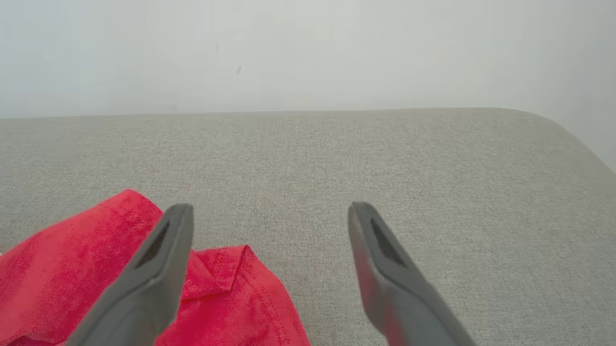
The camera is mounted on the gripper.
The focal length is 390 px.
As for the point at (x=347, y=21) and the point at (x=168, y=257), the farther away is the point at (x=347, y=21).
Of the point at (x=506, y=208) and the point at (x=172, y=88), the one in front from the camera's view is the point at (x=506, y=208).
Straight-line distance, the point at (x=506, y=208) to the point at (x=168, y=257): 13in.
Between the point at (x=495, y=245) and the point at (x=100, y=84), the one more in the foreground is the point at (x=495, y=245).
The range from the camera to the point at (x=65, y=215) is 13in.
